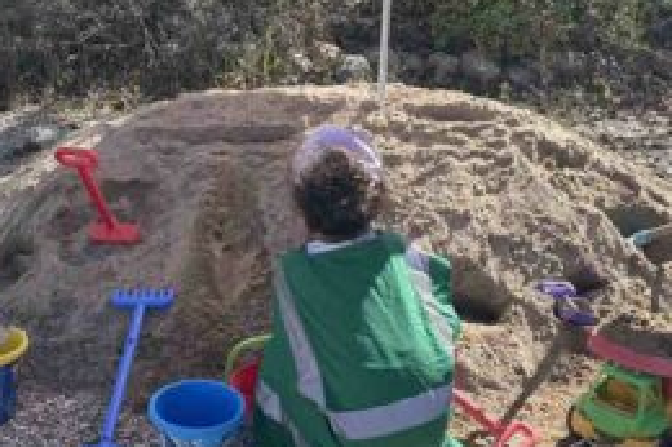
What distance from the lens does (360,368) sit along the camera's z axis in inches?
117

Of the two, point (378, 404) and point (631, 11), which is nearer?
point (378, 404)

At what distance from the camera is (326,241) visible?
310cm

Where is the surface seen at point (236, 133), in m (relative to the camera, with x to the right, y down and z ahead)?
(-0.37, -0.34, 4.41)

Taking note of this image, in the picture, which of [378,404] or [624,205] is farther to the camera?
[624,205]

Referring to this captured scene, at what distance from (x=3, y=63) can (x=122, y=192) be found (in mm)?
3052

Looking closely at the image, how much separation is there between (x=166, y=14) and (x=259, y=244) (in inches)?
133

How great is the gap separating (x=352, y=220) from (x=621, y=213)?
1754mm

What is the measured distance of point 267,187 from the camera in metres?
4.11

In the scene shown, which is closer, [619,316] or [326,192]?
[326,192]

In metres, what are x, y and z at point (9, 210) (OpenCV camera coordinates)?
(-1.21, -0.05, 4.40)

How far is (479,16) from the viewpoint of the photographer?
743cm

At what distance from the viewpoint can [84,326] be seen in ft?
12.7

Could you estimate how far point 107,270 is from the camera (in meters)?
3.98

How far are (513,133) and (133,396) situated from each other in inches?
68.0

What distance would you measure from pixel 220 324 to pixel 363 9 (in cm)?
427

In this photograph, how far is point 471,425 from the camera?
3662 millimetres

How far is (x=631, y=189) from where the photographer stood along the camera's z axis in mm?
4563

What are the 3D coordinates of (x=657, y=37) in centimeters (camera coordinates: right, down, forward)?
(213, -123, 778)

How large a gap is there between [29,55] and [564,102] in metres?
3.21

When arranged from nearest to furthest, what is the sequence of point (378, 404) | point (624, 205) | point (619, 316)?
point (378, 404)
point (619, 316)
point (624, 205)

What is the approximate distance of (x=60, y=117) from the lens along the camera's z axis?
21.5 feet

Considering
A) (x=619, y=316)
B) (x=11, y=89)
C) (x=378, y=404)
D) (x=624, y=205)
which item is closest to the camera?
(x=378, y=404)
